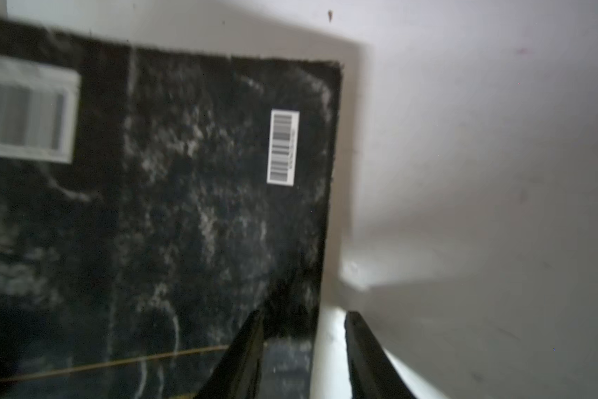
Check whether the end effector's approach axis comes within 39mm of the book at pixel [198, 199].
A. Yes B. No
B. No
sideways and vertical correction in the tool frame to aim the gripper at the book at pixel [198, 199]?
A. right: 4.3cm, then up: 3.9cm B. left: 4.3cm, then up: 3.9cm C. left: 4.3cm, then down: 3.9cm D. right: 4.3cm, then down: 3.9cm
B. left: 4.3cm, then up: 3.9cm
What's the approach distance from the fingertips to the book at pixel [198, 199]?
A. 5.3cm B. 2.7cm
B. 2.7cm
